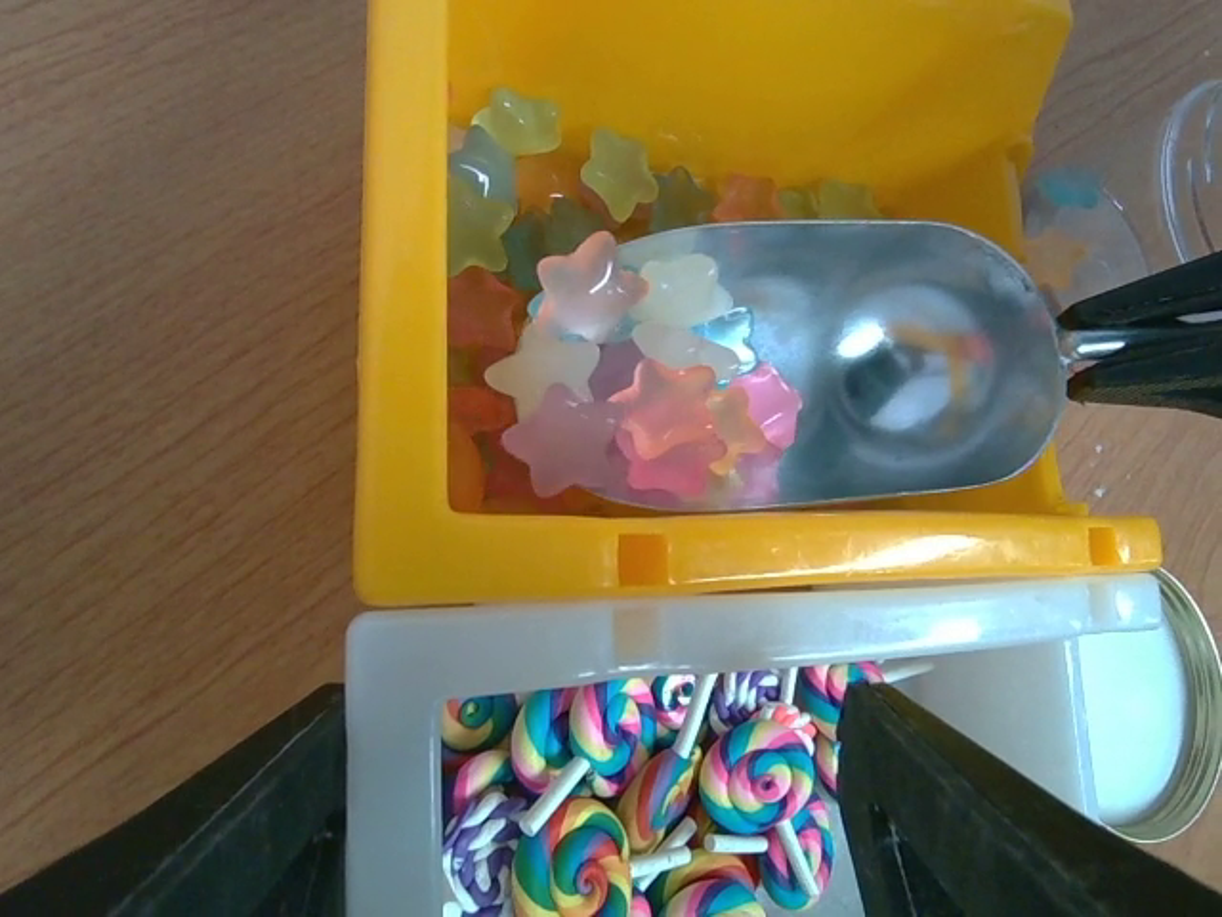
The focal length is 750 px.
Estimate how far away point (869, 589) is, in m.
0.113
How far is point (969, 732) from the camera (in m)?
0.193
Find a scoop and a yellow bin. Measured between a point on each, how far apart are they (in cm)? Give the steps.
Scoop: at (927, 354), depth: about 16.0 cm
Yellow bin: at (905, 96), depth: about 17.5 cm
Gap in the image plane: about 6.4 cm
Depth gap = 17.5 - 16.0 = 1.5 cm
Straight-line distance = sqrt(gap in the image plane^2 + depth gap^2) = sqrt(6.4^2 + 1.5^2) = 6.6 cm
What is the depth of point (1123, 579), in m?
0.132
